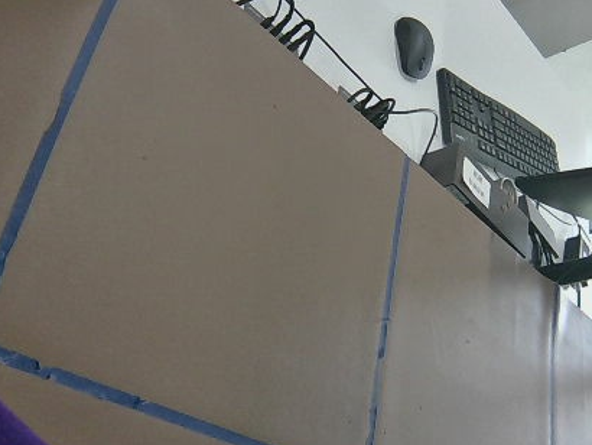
What's the range from the camera to the spot at pixel column 211, row 289? Reply in plain English.
Estimated at 22.5 inches.
What is the distance between the camera and the spot at pixel column 72, row 364? Reply in plain English.
I'd say 18.6 inches.
Who's closer to the camera, the spot at pixel column 465, row 421 or the spot at pixel column 579, row 334? Reply in plain English.
Going with the spot at pixel column 465, row 421.
Judge whether the spot at pixel column 240, row 442 lies more than 30 inches away from the camera. Reply YES or NO.
NO
what is distance between the spot at pixel column 211, row 289 and the spot at pixel column 582, row 373
Reply in plain English.
That's roughly 30.2 inches.
Of the spot at pixel column 338, row 192 and the spot at pixel column 582, row 373, which lies nearer to the camera? Reply in plain English.
The spot at pixel column 338, row 192, by the look of it.
how far is it the spot at pixel column 579, row 334 to the spot at pixel column 72, row 364
Reply in plain English.
Around 35.4 inches, point to point.
